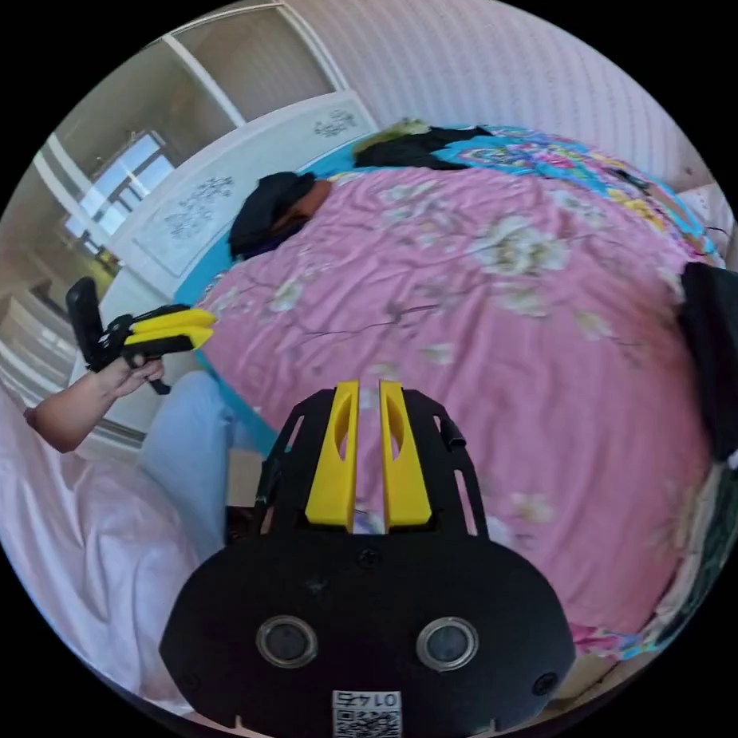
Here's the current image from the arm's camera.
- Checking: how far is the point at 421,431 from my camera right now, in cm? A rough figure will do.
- 8 centimeters
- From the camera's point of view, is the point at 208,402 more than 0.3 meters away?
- yes
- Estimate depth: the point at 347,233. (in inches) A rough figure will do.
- 18 inches
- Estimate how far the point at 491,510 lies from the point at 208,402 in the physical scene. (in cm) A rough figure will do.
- 60 centimeters
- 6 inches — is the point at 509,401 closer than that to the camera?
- no
